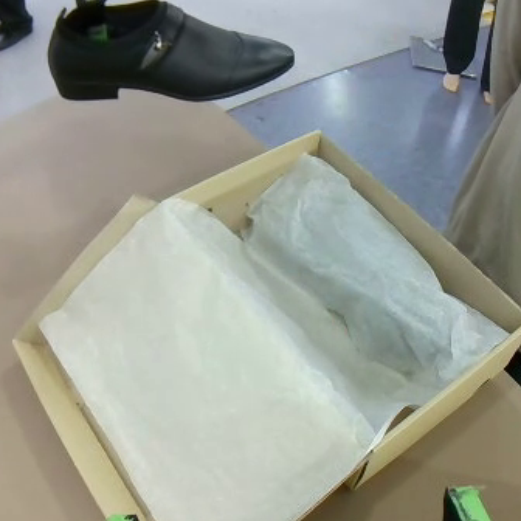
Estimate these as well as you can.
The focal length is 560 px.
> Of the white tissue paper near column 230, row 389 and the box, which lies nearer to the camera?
white tissue paper
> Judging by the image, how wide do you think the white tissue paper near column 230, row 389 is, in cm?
36
